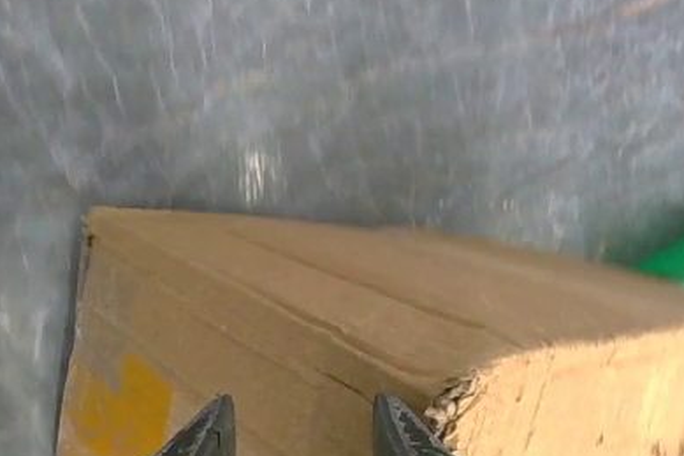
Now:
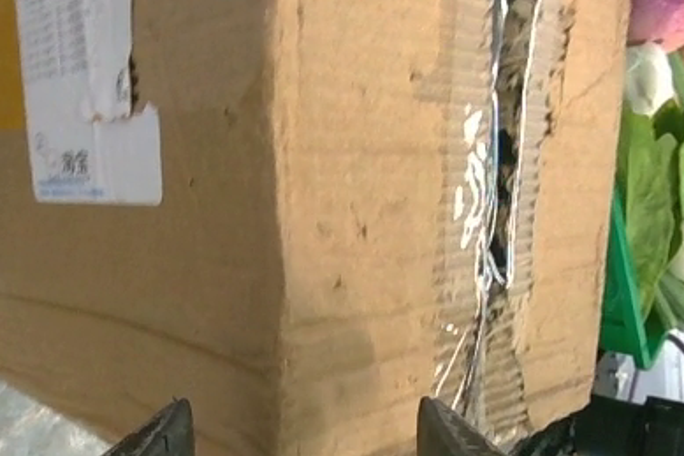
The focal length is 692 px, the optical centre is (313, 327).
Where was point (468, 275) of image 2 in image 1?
out of view
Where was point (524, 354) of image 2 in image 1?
out of view
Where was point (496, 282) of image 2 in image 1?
out of view
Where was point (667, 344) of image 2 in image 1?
out of view
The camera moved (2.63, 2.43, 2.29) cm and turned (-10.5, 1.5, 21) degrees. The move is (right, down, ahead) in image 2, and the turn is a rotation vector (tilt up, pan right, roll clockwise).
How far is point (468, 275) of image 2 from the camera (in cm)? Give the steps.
Match in image 1: out of view, so can't triangulate
Depth: about 18.3 cm
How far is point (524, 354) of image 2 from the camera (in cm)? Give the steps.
Match in image 1: out of view, so can't triangulate
Depth: about 21.2 cm
